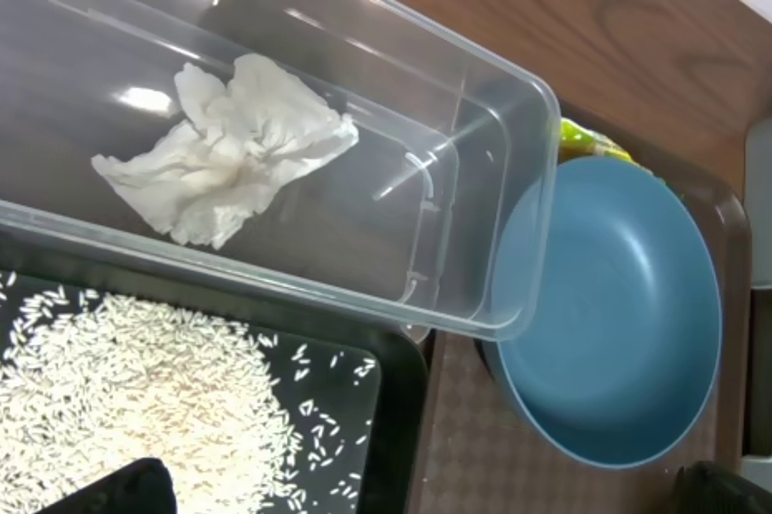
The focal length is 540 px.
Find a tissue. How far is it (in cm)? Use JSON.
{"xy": [223, 146], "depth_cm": 26.2}
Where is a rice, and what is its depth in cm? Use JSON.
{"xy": [123, 417], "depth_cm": 25.7}
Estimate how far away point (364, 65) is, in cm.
27.5
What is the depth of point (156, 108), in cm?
27.6
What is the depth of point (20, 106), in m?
0.250
